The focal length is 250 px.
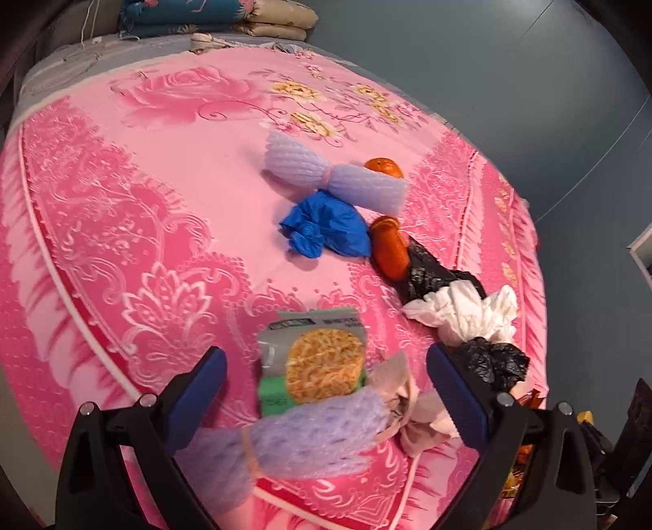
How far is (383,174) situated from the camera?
208 millimetres

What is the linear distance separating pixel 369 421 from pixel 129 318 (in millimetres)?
152

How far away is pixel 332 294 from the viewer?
20.4 cm

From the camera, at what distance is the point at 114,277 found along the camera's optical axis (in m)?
0.13

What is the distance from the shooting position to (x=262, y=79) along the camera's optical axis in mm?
415

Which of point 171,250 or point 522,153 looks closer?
point 171,250

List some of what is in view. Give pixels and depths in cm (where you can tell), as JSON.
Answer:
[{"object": "orange peel", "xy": [383, 167]}, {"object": "crumpled pale pink wrapper", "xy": [412, 412], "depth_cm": 14.2}, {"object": "pink floral cover", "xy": [122, 204], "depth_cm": 15.6}, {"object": "knotted white plastic bag", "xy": [469, 314], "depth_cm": 20.4}, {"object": "green-and-grey instant-noodle packet", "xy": [314, 363], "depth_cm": 12.1}, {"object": "crumpled blue plastic bag", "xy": [326, 230], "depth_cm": 21.0}]

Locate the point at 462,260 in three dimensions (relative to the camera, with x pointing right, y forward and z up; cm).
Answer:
(20.4, 33.5, 2.5)

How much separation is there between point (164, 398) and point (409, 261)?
212 millimetres

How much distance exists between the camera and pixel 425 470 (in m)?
0.14

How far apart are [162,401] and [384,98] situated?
896mm

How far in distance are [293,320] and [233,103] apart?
378 millimetres

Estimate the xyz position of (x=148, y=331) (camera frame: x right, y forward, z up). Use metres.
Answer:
(-0.109, 0.123, -0.033)

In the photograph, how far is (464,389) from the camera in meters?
0.08

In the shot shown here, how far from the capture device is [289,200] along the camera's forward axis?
0.24 m

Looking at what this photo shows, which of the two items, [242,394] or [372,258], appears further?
[372,258]

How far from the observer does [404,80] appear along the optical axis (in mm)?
1203

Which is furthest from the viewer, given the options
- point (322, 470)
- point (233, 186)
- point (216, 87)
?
point (216, 87)
